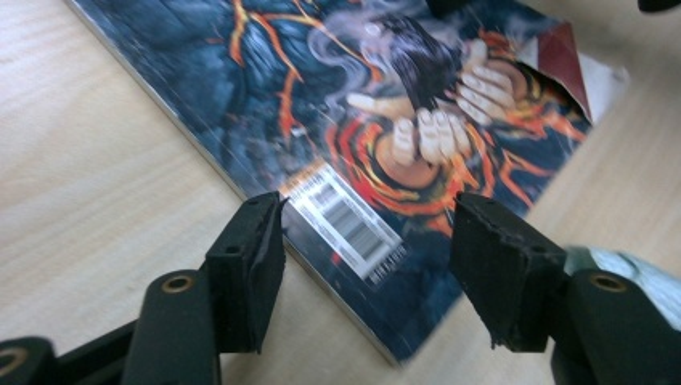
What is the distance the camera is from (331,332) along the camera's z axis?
105 millimetres

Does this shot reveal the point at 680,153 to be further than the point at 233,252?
Yes

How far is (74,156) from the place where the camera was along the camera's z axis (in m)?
0.113

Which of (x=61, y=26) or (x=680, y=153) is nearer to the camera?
(x=61, y=26)

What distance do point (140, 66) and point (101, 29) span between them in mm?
25

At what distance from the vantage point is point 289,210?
0.118 meters

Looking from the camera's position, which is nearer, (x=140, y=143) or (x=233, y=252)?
(x=233, y=252)

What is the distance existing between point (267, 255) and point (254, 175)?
0.050 meters

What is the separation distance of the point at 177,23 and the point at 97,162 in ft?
0.230

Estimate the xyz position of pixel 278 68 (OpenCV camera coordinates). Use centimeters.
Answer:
(-2.5, -5.1, 14.3)

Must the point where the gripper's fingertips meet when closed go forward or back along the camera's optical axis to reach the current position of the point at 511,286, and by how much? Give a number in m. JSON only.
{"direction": "back", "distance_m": 0.043}

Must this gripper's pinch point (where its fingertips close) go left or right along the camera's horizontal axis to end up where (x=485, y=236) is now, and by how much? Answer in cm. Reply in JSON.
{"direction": "right", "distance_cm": 2.4}

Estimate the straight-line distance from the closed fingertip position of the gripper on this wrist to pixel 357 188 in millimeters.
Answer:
17

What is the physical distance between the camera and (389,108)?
0.145 meters

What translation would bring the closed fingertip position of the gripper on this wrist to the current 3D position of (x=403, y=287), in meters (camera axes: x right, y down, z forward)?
(0.011, 0.024, 0.000)

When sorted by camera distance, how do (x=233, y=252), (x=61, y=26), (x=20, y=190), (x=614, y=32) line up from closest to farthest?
(x=233, y=252) < (x=20, y=190) < (x=61, y=26) < (x=614, y=32)

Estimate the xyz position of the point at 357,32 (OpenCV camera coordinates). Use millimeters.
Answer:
(8, -74, 161)

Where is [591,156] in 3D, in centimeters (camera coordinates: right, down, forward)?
(11.8, -1.7, 16.2)

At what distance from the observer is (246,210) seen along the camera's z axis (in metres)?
0.084

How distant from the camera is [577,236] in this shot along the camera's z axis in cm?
14.0

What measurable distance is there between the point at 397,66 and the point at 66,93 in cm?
12.9

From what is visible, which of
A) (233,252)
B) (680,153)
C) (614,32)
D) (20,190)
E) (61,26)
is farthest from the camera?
(614,32)

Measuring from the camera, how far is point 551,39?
7.55 inches

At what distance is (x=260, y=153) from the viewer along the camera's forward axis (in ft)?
0.411

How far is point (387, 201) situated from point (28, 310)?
109mm

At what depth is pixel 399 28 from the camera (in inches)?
6.66
